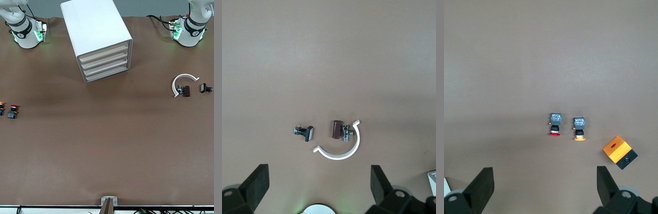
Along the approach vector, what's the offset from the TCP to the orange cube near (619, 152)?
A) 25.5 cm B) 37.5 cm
B
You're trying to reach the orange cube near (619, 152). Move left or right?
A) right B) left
A
